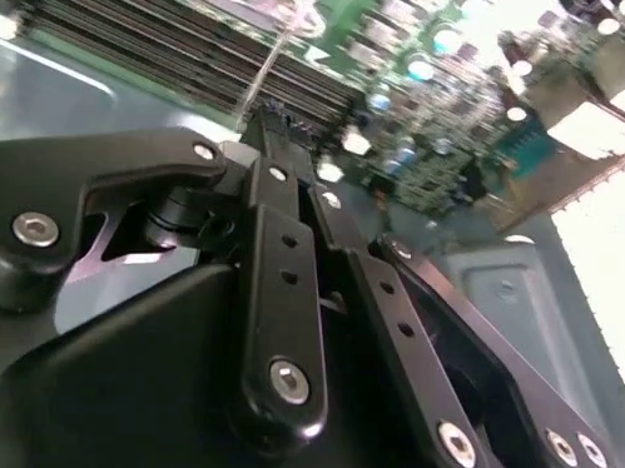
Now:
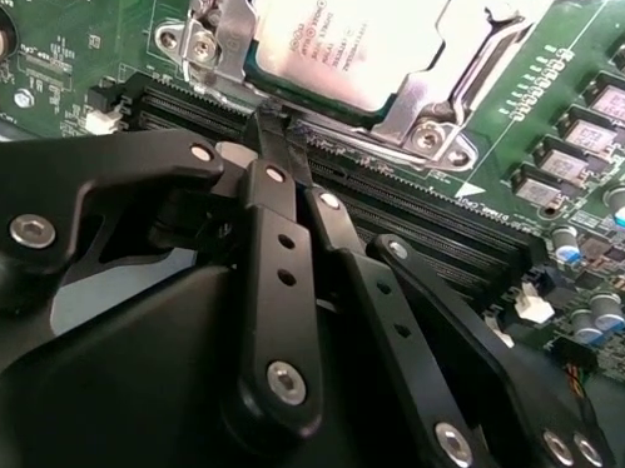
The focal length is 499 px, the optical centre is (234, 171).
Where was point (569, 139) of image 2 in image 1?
[385, 13]
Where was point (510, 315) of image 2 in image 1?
[339, 149]
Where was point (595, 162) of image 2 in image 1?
[401, 31]
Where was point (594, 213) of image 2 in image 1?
[399, 73]
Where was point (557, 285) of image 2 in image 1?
[371, 126]
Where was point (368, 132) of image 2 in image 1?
[243, 1]
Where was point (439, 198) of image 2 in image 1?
[295, 60]
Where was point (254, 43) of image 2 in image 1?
out of view
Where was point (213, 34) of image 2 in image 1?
out of view
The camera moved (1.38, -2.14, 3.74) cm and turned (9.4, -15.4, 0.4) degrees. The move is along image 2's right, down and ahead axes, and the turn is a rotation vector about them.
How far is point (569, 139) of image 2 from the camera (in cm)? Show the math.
Same point in image 1: (385, 13)
Lens distortion: small
With the camera's turn undone = (385, 13) rotated by (-9.4, 15.4, -0.4) degrees = (538, 84)
Shift in y = 84 - 139 = -55 px
Pixels from centre = 84 - 171 = -87 px
Depth = (focal length * move down - pixels from centre * move ahead) / shift = (499 * (-2.14) - (-87) * 3.74) / (-55) = (-1067.86 - (-325.38)) / (-55) = -742.48 / (-55) = 13.5 cm
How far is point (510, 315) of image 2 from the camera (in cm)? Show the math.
Same point in image 1: (339, 149)
Lens distortion: small
With the camera's turn undone = (339, 149) rotated by (-9.4, 15.4, -0.4) degrees = (493, 232)
Shift in y = 232 - 315 = -83 px
Pixels from centre = 232 - 171 = 61 px
Depth = (focal length * move down - pixels from centre * move ahead) / shift = (499 * (-2.14) - 61 * 3.74) / (-83) = (-1067.86 - 228.14) / (-83) = -1296 / (-83) = 15.6 cm
